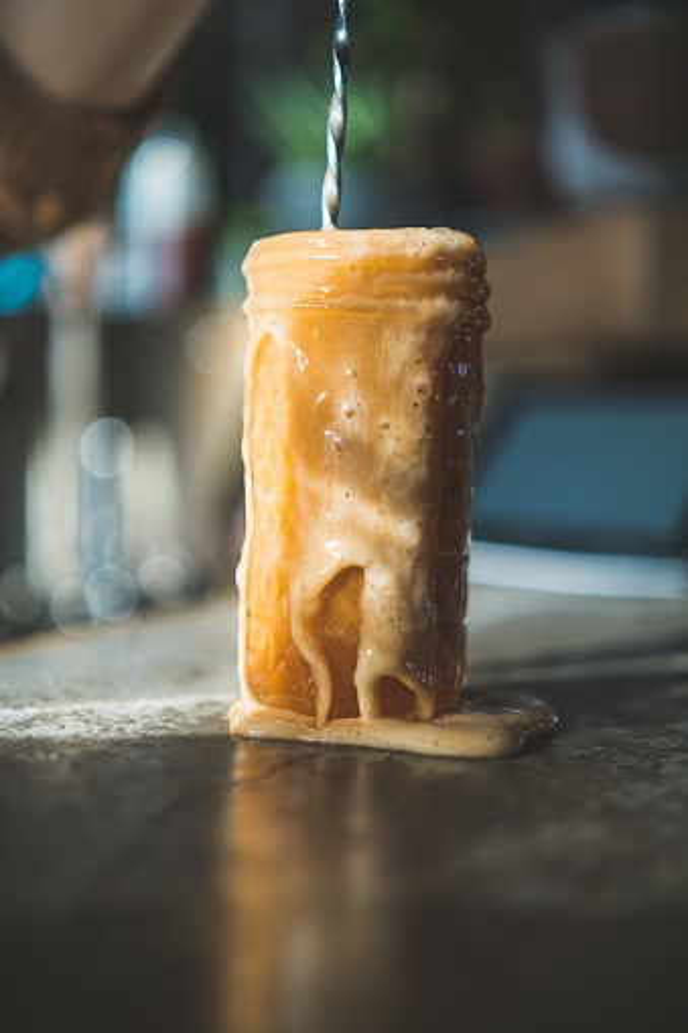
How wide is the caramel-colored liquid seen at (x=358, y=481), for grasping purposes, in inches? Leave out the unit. 2.3
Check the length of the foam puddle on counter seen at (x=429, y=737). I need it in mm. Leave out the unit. 87
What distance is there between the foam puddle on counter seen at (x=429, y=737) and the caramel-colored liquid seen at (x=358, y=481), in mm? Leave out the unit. 70
